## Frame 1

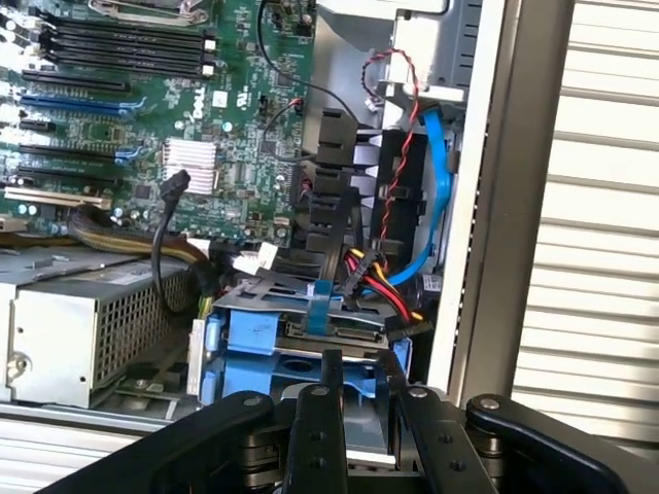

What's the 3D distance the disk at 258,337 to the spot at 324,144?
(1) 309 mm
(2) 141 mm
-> 2
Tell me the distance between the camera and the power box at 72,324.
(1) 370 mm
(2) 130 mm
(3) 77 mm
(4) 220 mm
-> 4
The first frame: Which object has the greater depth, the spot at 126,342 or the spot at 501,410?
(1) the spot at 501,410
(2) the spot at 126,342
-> 2
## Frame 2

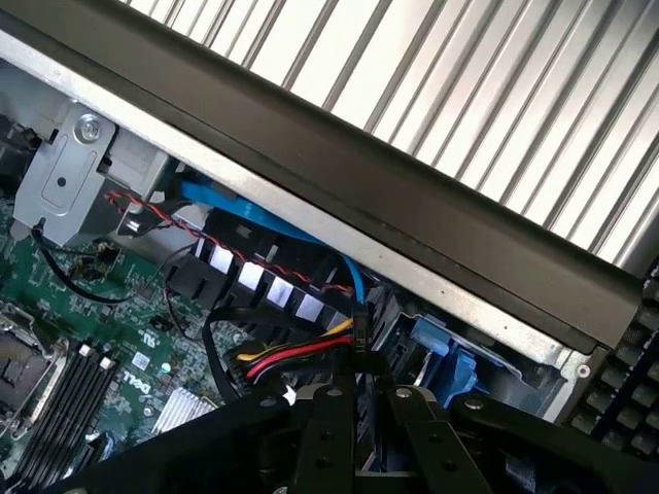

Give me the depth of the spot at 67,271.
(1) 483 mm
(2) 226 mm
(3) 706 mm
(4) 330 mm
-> 4
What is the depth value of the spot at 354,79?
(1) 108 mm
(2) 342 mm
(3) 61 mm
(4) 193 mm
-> 2
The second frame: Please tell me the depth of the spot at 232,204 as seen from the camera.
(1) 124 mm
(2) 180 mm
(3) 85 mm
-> 2
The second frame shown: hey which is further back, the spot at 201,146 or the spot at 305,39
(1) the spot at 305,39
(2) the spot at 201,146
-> 1
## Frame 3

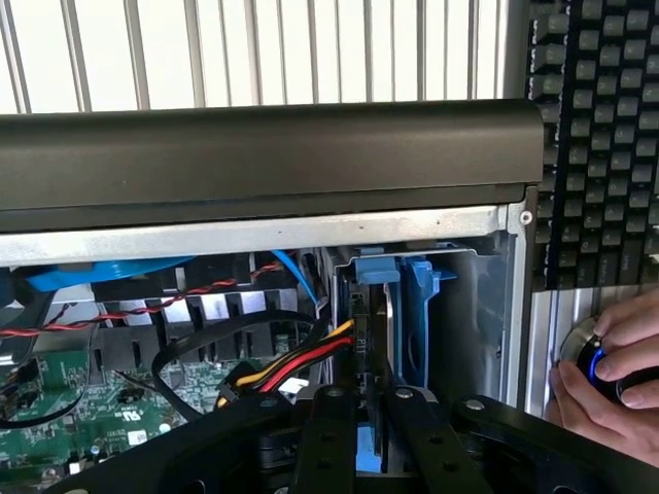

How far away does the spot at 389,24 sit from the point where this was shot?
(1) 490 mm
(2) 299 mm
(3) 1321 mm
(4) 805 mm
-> 2
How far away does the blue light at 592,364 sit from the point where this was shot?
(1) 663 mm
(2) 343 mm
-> 2
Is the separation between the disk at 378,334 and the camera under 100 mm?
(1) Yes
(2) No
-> 2
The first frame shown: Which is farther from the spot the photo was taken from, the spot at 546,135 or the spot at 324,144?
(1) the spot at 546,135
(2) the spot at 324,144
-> 2
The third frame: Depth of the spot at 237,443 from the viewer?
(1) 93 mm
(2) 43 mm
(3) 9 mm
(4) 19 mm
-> 1
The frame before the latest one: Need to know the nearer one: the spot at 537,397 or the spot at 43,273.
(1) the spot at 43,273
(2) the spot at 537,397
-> 2
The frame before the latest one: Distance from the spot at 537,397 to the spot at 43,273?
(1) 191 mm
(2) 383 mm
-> 2
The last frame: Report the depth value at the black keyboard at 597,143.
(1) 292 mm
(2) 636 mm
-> 1
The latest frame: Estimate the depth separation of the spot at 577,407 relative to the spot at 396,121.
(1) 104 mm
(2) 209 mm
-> 2
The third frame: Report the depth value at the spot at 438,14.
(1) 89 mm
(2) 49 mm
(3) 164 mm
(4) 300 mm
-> 4
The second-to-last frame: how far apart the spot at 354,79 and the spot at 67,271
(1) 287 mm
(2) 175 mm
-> 1
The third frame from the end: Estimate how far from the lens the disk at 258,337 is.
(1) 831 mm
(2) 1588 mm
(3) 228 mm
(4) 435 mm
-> 3
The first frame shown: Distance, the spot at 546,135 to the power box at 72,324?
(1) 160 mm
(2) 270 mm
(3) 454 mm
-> 2
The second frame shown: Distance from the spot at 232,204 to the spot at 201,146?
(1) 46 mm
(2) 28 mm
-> 2
